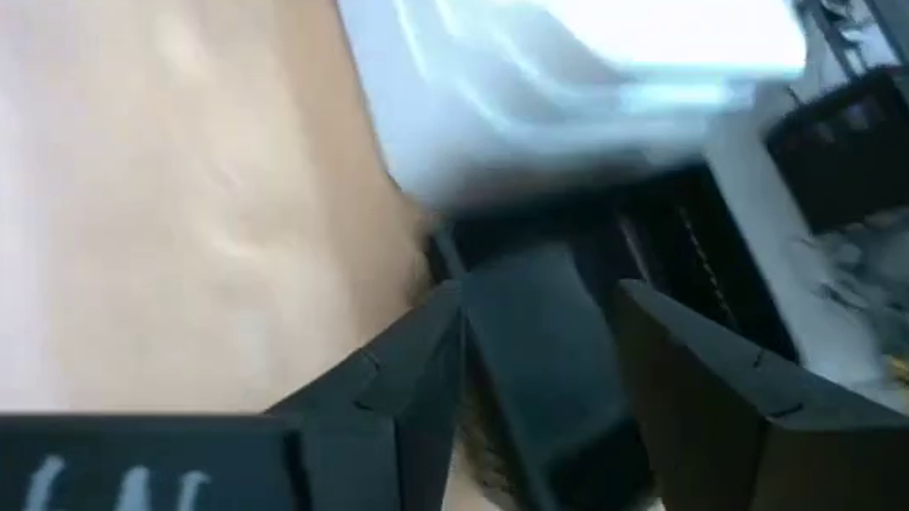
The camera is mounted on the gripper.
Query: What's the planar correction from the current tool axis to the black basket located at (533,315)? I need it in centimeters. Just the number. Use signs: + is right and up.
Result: 0.8, -6.9
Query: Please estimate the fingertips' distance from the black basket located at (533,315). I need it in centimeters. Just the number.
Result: 12.7
